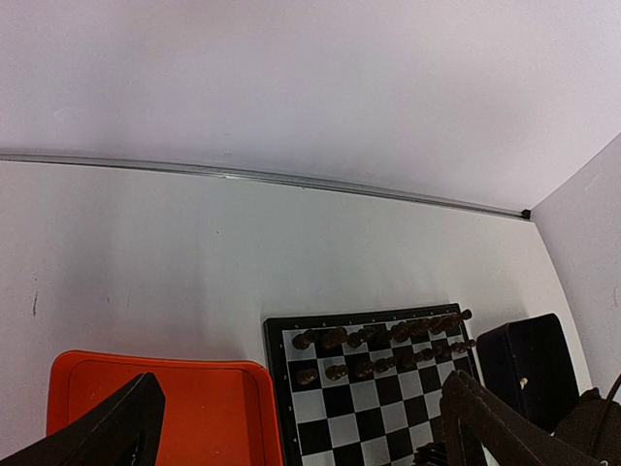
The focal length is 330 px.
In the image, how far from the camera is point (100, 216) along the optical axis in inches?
13.04

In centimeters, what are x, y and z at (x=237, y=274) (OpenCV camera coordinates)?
(-7.1, 5.1, 35.8)

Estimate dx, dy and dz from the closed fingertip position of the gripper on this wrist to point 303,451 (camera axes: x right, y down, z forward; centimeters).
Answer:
(0.2, 15.8, 16.8)

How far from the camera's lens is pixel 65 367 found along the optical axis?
0.706ft

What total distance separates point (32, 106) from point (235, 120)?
0.26m

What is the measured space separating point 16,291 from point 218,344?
8.95 inches

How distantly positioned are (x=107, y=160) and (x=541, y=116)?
26.72 inches

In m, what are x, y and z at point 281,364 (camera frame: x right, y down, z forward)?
(-0.019, 0.134, 0.305)

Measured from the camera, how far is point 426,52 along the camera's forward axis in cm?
33.2

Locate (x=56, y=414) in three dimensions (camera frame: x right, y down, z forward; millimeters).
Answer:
(-199, 152, 187)

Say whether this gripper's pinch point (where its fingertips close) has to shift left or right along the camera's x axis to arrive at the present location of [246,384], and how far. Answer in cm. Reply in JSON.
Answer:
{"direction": "left", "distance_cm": 5.2}

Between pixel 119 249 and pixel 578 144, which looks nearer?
pixel 119 249

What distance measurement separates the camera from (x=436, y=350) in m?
0.35

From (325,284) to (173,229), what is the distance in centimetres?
19.0

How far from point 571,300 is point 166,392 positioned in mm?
833

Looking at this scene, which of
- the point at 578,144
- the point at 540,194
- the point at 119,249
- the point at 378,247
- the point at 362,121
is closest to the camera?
the point at 119,249

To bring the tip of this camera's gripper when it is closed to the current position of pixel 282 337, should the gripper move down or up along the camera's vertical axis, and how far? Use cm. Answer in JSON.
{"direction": "down", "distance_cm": 5.8}

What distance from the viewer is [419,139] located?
1.509ft

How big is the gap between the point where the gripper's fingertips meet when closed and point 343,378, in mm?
250

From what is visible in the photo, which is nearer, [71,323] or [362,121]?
[71,323]

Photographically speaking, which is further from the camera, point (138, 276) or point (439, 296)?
point (439, 296)

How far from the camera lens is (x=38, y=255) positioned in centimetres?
27.9

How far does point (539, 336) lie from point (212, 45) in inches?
26.39

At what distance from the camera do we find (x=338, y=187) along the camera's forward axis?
51.0 cm

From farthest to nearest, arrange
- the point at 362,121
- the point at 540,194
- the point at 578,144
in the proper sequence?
the point at 540,194, the point at 578,144, the point at 362,121

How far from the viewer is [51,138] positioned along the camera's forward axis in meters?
0.34

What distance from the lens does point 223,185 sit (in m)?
0.42
